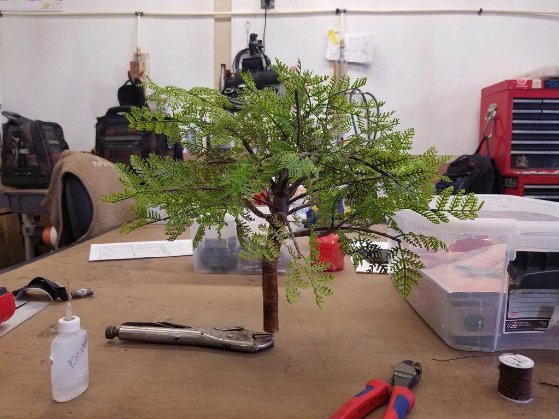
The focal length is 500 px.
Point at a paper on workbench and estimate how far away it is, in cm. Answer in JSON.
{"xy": [141, 250], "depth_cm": 107.7}
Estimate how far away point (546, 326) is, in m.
0.691
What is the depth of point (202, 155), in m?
0.671
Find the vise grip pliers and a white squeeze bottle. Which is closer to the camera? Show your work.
Vise grip pliers: pixel (192, 335), depth ≈ 68.5 cm
White squeeze bottle: pixel (69, 359), depth ≈ 59.9 cm
Compare the depths: 59.9 < 68.5
Closer to the camera: white squeeze bottle
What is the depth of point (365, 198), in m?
0.634
